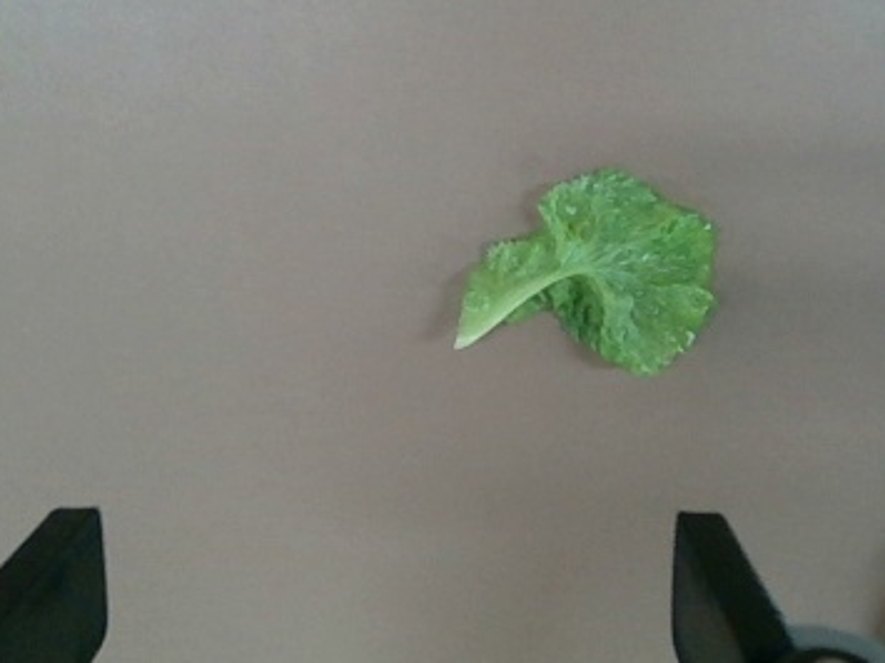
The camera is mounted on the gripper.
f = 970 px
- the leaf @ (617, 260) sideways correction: right by 11 centimetres
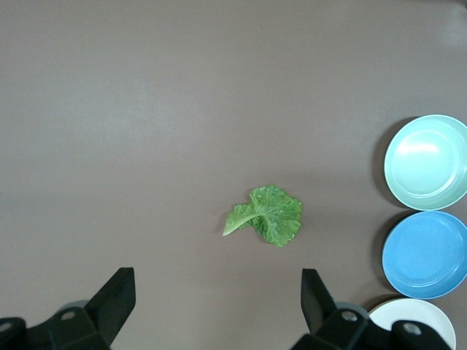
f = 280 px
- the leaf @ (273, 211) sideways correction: right by 9 centimetres
